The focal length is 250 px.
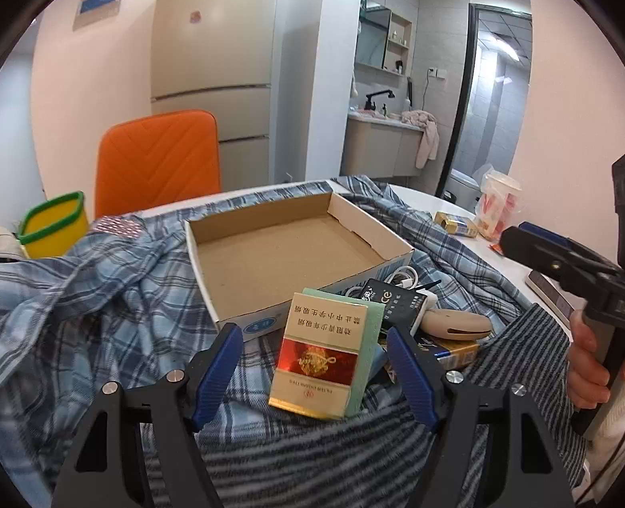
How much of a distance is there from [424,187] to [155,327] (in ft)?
7.196

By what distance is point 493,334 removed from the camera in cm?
23.0

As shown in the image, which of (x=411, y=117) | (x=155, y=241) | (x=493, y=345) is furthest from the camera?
(x=411, y=117)

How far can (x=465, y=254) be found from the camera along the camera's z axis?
0.319 m

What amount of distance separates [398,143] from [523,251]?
166.3 centimetres

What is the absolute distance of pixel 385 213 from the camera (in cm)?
39.1

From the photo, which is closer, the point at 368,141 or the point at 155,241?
the point at 155,241

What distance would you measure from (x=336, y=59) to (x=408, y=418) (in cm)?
142.0

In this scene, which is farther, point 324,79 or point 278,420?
point 324,79

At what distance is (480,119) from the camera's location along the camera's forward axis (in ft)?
7.542

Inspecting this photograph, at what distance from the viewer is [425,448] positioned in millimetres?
108

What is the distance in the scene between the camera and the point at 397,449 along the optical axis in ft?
0.360

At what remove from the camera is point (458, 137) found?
61.81 inches

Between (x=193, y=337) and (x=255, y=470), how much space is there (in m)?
0.144

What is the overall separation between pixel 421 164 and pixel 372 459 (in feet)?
6.419

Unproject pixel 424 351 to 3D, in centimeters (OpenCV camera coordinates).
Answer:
(4.4, 3.8, 8.4)

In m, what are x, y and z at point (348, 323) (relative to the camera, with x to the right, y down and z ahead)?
(0.025, 0.048, 0.164)

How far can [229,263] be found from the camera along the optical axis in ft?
0.976

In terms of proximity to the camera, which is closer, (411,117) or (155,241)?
(155,241)

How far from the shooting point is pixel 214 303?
0.804ft

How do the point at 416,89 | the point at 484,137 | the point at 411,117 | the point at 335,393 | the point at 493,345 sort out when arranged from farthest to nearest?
the point at 484,137, the point at 416,89, the point at 411,117, the point at 493,345, the point at 335,393

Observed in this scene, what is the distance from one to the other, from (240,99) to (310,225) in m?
0.830

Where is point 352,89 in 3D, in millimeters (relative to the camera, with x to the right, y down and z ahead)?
(226, -938, 1154)
